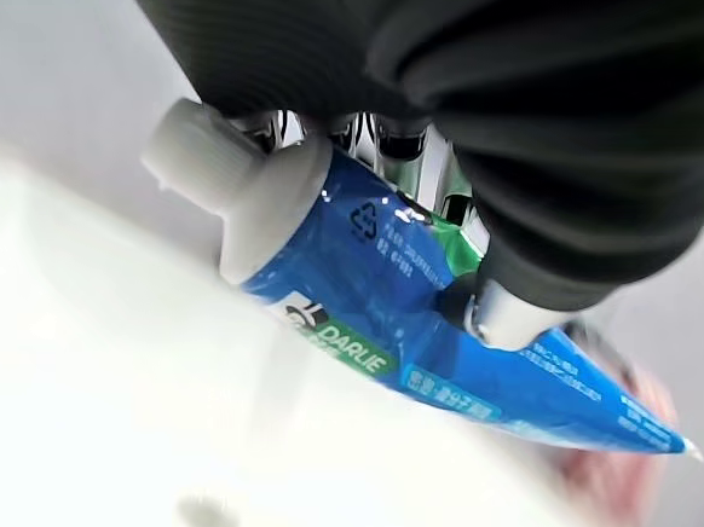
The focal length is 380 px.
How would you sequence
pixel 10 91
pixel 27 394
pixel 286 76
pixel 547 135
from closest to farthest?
pixel 547 135 → pixel 286 76 → pixel 27 394 → pixel 10 91

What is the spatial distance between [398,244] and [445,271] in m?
0.020

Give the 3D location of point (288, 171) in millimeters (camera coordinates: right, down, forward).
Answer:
(-16, -24, 98)

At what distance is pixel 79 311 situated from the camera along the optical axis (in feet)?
0.971

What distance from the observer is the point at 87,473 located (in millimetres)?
221

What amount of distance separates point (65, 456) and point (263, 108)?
0.794 ft

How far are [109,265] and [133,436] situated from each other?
0.136m

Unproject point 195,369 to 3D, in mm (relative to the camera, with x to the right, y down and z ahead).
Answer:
(-140, 95, 342)

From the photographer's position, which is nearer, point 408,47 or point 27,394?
point 408,47

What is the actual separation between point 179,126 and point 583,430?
191 mm

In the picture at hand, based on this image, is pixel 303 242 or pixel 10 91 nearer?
pixel 303 242

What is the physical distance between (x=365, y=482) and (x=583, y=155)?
0.349 m

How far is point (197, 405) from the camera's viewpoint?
32.5 cm

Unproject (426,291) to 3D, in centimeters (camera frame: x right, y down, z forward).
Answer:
(2.4, 0.9, 12.0)

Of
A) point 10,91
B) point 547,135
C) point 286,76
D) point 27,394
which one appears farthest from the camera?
point 10,91

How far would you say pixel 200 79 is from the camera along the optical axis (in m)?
0.081

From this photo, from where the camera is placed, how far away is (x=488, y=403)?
14.6 cm

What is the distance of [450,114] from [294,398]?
1.241 feet

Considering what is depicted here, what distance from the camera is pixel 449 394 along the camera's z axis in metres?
0.138

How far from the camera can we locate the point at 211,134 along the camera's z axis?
0.087 metres

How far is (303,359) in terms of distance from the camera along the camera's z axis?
40.0 cm

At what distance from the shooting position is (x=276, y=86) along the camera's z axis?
82mm
